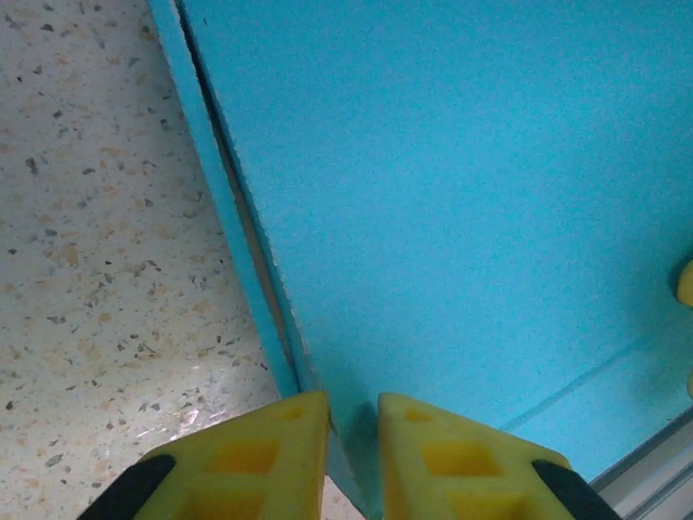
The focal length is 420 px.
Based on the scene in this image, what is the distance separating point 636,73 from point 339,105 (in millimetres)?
97

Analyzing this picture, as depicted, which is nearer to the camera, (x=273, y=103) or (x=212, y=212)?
(x=273, y=103)

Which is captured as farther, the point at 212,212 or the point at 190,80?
the point at 212,212

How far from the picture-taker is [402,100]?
0.335 feet

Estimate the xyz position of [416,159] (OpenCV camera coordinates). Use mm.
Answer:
(17, -24, 102)

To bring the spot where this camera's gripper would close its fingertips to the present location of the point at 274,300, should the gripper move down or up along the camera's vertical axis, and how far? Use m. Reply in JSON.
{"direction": "up", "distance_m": 0.024}

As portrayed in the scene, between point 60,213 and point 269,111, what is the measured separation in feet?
0.221

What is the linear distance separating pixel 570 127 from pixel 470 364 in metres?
0.072

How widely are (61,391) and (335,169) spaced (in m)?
0.100

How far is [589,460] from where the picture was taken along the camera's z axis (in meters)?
0.121

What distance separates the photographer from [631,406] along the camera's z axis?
12.7 cm

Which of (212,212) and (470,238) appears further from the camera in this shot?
(212,212)

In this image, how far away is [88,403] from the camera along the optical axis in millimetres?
121

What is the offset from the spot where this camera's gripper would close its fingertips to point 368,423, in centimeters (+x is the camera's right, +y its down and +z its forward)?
(0.4, 0.3, 0.2)

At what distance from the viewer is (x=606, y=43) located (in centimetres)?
12.4

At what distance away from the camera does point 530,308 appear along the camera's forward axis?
113 mm

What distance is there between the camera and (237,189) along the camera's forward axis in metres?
0.099

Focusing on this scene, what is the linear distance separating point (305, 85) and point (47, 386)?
4.24 inches

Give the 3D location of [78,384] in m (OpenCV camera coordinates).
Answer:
(-0.077, 0.036, 0.119)

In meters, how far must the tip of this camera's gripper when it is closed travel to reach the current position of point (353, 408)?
0.001

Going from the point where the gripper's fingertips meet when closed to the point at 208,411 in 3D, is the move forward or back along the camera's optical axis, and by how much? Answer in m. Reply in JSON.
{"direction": "forward", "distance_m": 0.040}

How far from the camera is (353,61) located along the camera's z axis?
0.099 meters

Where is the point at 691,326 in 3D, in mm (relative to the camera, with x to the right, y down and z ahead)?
(114, 22, 138)

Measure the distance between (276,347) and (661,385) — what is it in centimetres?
12.2

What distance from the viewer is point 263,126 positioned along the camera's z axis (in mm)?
92
